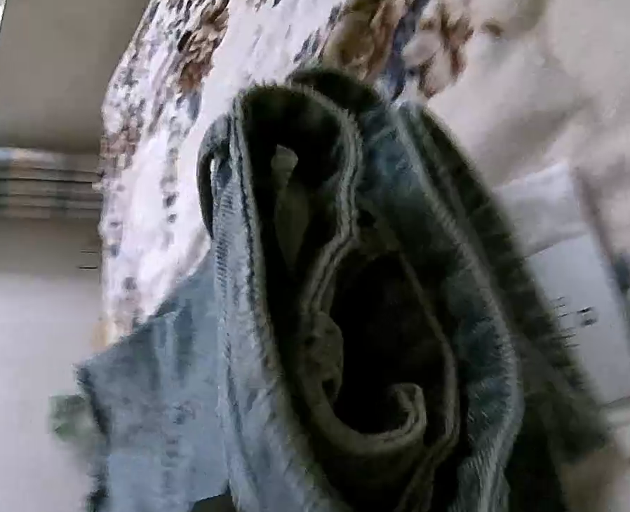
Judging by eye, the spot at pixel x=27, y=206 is 1.57 m from the camera.
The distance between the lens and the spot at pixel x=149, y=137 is 0.54 m.
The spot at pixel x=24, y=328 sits 1.50 m from the camera.
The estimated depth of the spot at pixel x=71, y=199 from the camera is 1.64 m.
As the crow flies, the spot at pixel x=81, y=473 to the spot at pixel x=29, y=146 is 1.32 m.
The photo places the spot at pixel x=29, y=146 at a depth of 1.46 m.
